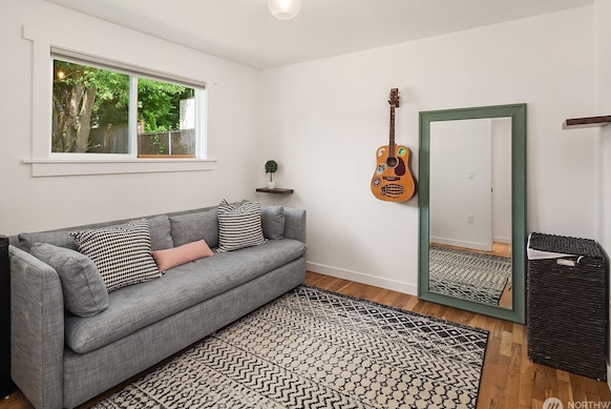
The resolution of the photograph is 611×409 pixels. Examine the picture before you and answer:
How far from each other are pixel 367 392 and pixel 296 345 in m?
0.62

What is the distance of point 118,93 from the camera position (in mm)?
2967

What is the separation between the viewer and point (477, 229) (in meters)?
2.97

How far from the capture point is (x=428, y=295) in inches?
126

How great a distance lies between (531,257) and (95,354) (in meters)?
2.56

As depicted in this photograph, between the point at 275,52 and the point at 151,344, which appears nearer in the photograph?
the point at 151,344

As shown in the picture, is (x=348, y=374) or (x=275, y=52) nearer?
(x=348, y=374)

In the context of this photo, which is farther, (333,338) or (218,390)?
(333,338)

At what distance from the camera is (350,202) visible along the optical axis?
365 cm

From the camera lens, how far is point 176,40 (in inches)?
125

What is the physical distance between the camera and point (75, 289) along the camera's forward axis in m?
1.78

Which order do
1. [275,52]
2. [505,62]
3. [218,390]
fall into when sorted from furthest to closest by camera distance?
[275,52] → [505,62] → [218,390]

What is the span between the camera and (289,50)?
11.3 ft

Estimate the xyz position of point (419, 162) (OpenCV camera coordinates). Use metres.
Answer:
(1.03, -0.38, 3.17)

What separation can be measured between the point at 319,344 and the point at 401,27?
99.6 inches

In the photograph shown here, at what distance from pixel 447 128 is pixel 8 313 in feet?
10.7

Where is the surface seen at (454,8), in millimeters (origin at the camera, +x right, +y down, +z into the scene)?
(1065, -1402, 2499)

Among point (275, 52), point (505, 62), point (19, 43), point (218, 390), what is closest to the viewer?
point (218, 390)

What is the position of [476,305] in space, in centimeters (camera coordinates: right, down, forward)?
(142, 84, 295)

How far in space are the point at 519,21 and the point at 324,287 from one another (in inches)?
110

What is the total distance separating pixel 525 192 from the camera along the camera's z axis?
270 centimetres

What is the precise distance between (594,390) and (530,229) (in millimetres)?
1133

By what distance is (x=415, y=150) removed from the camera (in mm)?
3201
